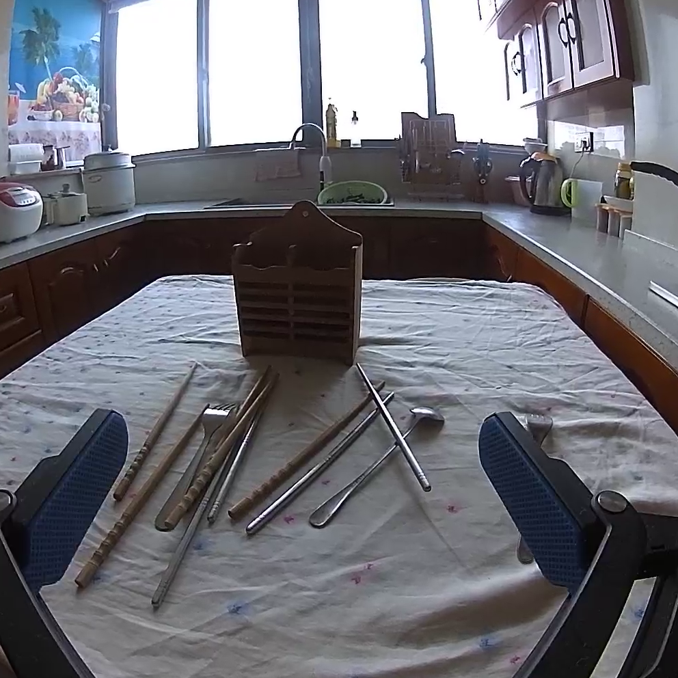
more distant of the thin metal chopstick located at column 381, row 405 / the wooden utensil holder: the wooden utensil holder
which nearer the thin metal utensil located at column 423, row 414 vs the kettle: the thin metal utensil
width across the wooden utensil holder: 15.0 centimetres
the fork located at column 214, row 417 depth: 37.4 centimetres
